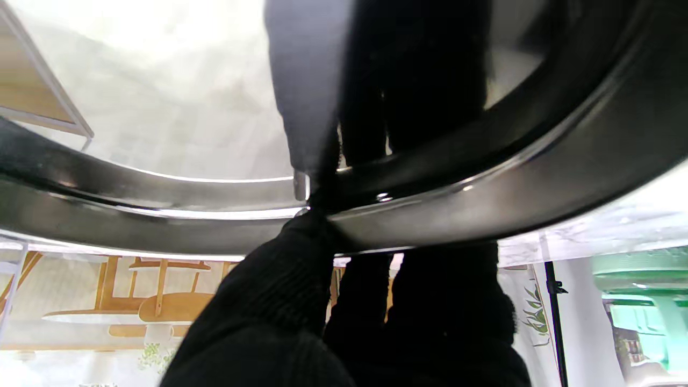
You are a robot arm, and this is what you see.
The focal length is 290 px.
<question>Is the point at (629, 226) further away from the camera than the point at (631, 298)? Return a boolean.</question>
<answer>false</answer>
<question>what depth is the point at (534, 319) at
Measure in mm. Leave out the unit.</question>
<answer>839</answer>
<question>Which would the camera see as farther away: the point at (618, 269) or the point at (43, 367)?</question>
<answer>point at (43, 367)</answer>
<question>Which has the larger depth value, the point at (647, 370) or the point at (124, 368)?</question>
<answer>point at (647, 370)</answer>
<question>What is the true 3D distance from the point at (647, 370) to the point at (618, 269)? Measure in mm. Leave out the unit.</question>
<answer>1392</answer>
<question>How far would I have to move to get from the point at (629, 226) to the point at (534, 319) in a straight line? Measure in mm. Leave out the unit.</question>
<answer>829</answer>
<question>Could you tell me how far apart the point at (631, 298) and the point at (43, 367) really are? Measure in mm. Leave out the unit.</question>
<answer>854</answer>
